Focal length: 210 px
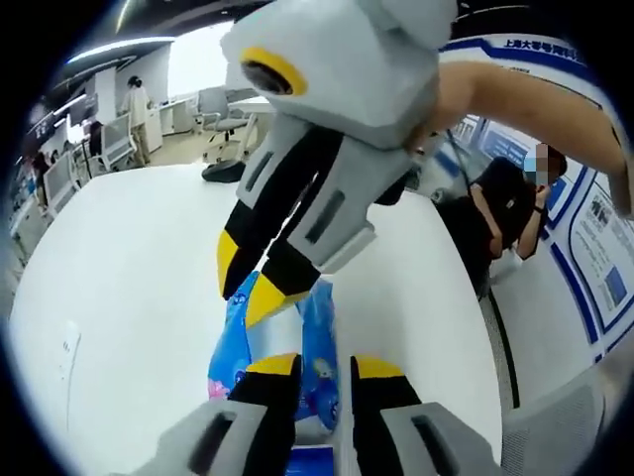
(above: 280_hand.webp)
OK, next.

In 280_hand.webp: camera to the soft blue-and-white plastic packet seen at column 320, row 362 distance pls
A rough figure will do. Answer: 0.13 metres
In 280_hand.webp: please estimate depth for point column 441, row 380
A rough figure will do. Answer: 0.18 metres
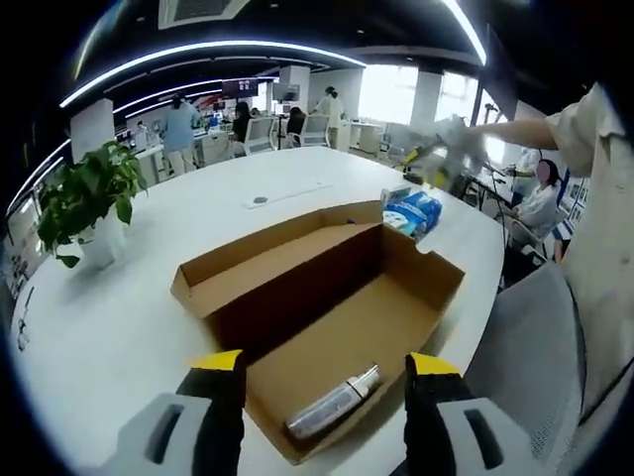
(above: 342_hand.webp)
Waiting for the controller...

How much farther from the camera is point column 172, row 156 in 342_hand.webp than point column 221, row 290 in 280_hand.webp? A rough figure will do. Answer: 1.69 metres
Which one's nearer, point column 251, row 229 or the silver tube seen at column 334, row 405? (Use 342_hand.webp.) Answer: the silver tube seen at column 334, row 405
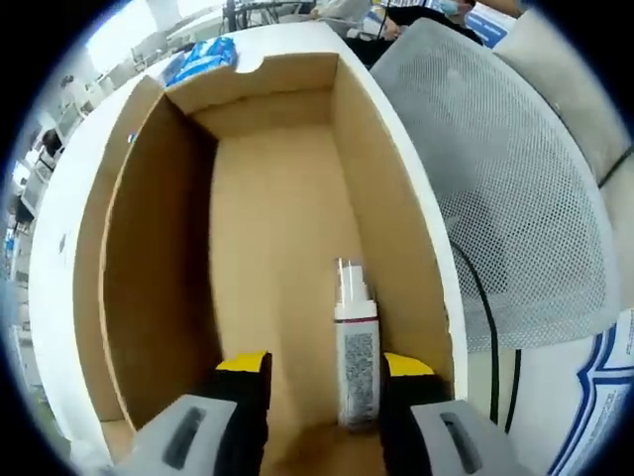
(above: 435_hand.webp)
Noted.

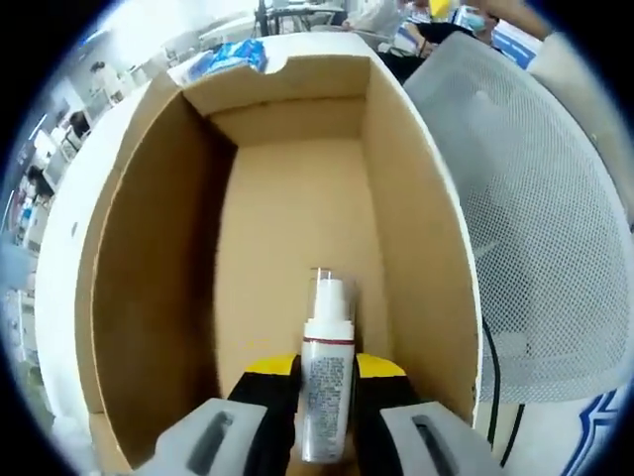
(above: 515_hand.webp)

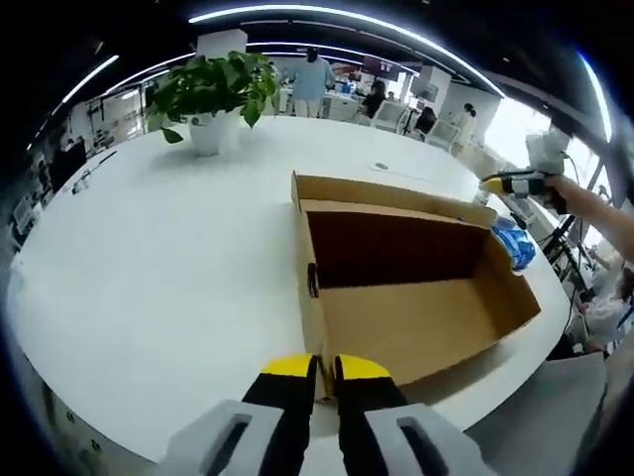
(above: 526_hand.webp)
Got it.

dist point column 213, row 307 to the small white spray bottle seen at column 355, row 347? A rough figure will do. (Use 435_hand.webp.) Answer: 0.11 metres
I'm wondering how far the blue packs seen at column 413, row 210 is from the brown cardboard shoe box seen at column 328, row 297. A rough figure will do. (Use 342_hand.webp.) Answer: 0.32 metres
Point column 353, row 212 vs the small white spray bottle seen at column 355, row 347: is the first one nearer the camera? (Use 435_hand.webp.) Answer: no
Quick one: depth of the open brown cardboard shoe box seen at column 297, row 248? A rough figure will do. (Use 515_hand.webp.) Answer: 0.15 metres
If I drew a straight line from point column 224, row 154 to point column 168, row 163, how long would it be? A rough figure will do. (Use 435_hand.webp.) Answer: 0.07 metres
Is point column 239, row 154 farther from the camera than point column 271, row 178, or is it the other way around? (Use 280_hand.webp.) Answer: point column 239, row 154
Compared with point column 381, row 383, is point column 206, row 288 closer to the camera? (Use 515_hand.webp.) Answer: no
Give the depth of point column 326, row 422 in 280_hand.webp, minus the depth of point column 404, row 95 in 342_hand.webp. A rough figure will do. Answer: -3.31 metres
